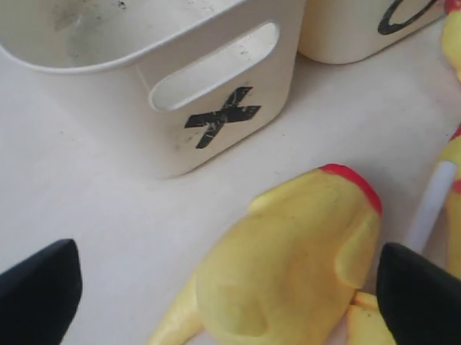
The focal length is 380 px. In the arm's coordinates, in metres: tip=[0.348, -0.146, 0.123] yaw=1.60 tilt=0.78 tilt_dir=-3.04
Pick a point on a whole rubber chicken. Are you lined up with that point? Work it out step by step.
Whole rubber chicken: at (275, 286)
Where the gripper would land if it went straight down: (239, 290)
Gap right in the picture ≈ 0.017 m
Gap up in the picture ≈ 0.002 m
Picture right, in the arm's axes = (cos(yaw), sin(yaw)) = (cos(1.60), sin(1.60)) = (-0.029, 1.000)
Picture up, in the arm's axes = (-sin(yaw), cos(yaw)) = (-1.000, -0.029)
Move = gap right × picture right + gap up × picture up = 0.017 × (-0.029, 1.000) + 0.002 × (-1.000, -0.029) = (-0.002, 0.017) m
Target = tip + move = (0.348, -0.146) + (-0.002, 0.017) = (0.346, -0.129) m
Length of the move = √((-0.002)² + 0.017²) = 0.017 m
Lined up (within 0.02 m)? 0.017 < 0.02, so yes
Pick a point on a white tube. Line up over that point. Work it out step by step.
White tube: at (439, 183)
Where the gripper would land if it went straight down: (239, 290)
Gap right in the picture ≈ 0.124 m
Gap up in the picture ≈ 0.067 m
Picture right, in the arm's axes = (cos(yaw), sin(yaw)) = (cos(1.60), sin(1.60)) = (-0.029, 1.000)
Picture up, in the arm's axes = (-sin(yaw), cos(yaw)) = (-1.000, -0.029)
Move = gap right × picture right + gap up × picture up = 0.124 × (-0.029, 1.000) + 0.067 × (-1.000, -0.029) = (-0.071, 0.122) m
Target = tip + move = (0.348, -0.146) + (-0.071, 0.122) = (0.277, -0.024) m
Length of the move = √((-0.071)² + 0.122²) = 0.141 m
Lined up to begin with (within 0.02 m)? 0.141 ≥ 0.02, so no
